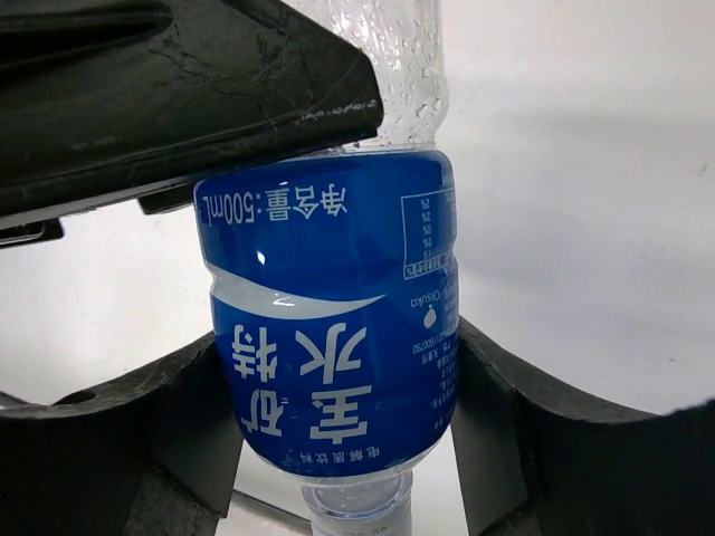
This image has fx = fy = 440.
the spot at column 695, row 61 camera range: 0.331 meters
camera-to-spot at column 360, row 466 distance: 0.099 meters
lens-to-spot at column 77, row 333 distance: 0.546 meters
the spot at column 449, row 268 depth value: 0.108 meters
